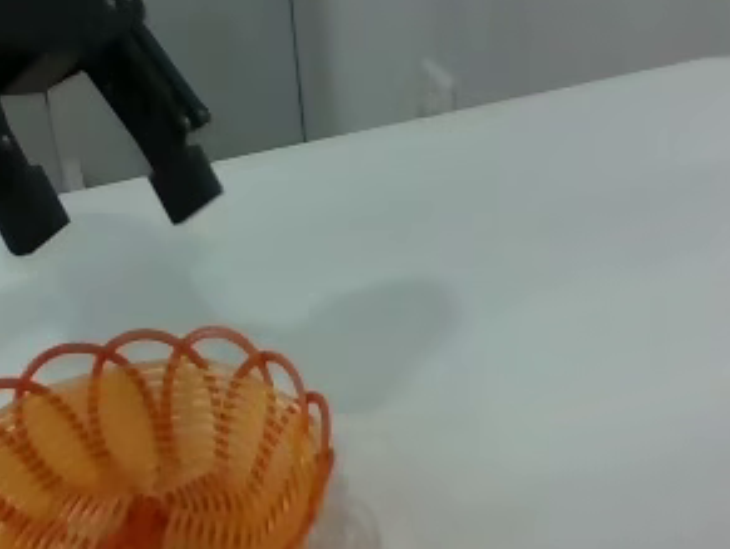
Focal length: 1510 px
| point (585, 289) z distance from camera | 0.66 metres |
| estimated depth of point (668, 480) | 0.54 metres |
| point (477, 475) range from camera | 0.55 metres |
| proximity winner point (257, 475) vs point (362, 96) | point (257, 475) |
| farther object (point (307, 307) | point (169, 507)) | point (307, 307) |
